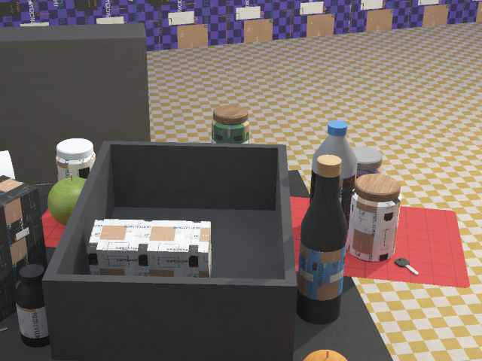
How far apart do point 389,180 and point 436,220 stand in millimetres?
184

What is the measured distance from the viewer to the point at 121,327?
91.8cm

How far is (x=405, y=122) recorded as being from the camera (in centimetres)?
331.0

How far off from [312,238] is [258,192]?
319mm

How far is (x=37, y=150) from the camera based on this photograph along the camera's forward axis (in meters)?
2.684

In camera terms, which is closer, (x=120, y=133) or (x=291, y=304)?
(x=291, y=304)

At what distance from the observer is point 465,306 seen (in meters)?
2.127

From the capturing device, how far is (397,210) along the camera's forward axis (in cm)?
111.7

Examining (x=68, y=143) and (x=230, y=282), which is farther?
(x=68, y=143)

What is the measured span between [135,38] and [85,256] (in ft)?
5.287

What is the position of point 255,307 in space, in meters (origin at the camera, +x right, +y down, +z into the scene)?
(0.017, 0.151, 0.900)

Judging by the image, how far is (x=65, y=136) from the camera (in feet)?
8.782

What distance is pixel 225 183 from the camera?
1260mm

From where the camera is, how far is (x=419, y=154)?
302.1cm

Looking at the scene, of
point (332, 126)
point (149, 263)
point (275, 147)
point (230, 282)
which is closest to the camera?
point (230, 282)

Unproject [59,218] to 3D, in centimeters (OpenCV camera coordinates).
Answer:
(-28.7, 6.0, 119.8)

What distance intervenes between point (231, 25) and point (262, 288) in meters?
3.520
